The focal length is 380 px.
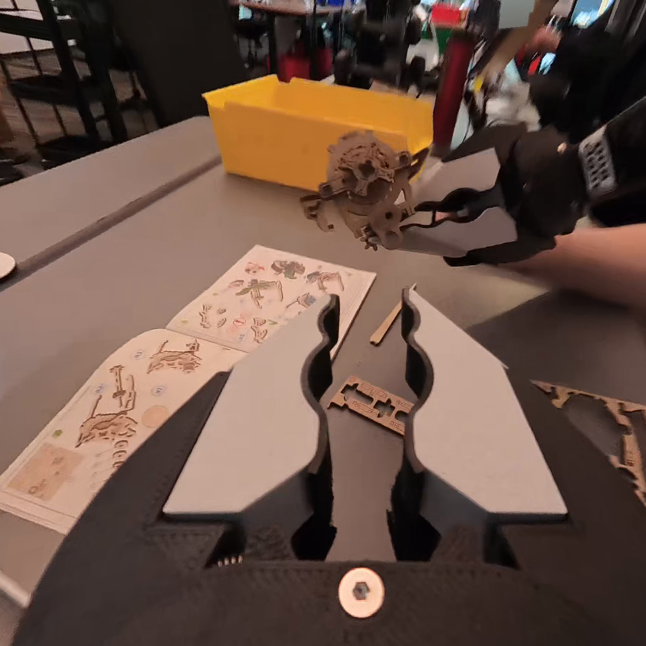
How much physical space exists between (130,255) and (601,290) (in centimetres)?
48.4

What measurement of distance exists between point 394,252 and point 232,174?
0.997ft

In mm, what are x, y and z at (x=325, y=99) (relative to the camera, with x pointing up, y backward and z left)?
(383, -663, -12)

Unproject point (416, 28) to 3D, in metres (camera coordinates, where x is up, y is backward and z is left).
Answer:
(0.834, -1.061, -0.275)

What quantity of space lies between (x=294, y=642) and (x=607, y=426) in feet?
1.00

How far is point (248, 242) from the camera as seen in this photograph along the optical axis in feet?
1.48

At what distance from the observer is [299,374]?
95mm

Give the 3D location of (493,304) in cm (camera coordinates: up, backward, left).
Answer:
(1.9, -37.1, -17.9)

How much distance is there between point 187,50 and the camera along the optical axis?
997 millimetres

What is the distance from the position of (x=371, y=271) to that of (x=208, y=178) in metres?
0.32

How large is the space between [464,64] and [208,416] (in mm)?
970

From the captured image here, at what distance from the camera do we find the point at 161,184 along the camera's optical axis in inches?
22.10

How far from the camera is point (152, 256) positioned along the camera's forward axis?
423 mm

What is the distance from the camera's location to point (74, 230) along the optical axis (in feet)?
1.50

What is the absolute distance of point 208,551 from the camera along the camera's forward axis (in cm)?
6.1

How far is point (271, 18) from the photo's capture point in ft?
12.59

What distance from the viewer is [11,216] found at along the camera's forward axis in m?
0.47
